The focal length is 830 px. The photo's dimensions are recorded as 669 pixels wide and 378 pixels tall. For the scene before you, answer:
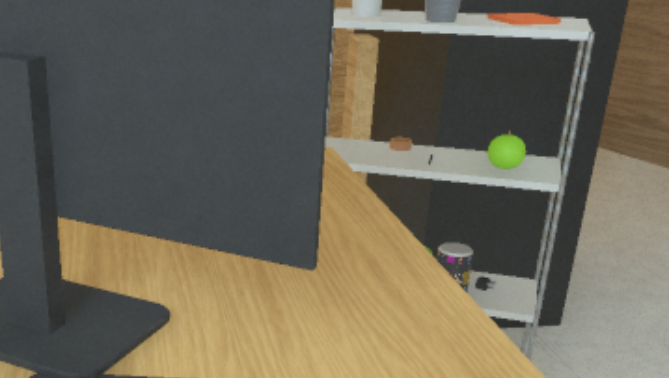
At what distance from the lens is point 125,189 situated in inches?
28.92

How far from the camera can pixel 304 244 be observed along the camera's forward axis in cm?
68.6

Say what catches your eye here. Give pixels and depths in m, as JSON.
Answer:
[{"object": "monitor", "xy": [86, 47], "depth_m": 0.708}]

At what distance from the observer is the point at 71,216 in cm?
76.6

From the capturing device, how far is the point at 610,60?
223.8 cm

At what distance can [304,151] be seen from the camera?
66.3 centimetres

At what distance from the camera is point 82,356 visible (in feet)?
2.457

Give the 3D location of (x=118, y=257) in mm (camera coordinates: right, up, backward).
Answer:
(-272, -86, -1010)

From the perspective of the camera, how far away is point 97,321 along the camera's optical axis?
819 millimetres

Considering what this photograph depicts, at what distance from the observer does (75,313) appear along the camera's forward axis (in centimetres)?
83.1
